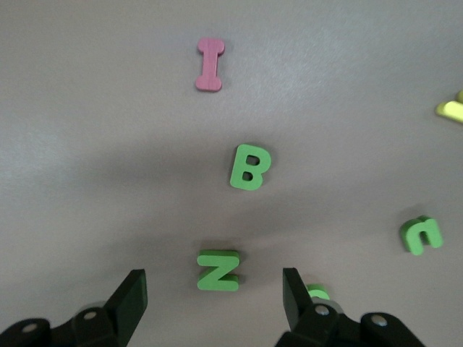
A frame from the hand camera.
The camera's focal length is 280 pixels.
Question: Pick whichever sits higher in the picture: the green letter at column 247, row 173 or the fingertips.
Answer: the green letter at column 247, row 173

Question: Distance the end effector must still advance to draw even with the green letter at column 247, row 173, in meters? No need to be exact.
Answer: approximately 0.04 m

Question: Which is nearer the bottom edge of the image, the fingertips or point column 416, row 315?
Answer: point column 416, row 315

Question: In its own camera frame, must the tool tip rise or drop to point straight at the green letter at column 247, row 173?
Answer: up

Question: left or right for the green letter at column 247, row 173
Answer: right

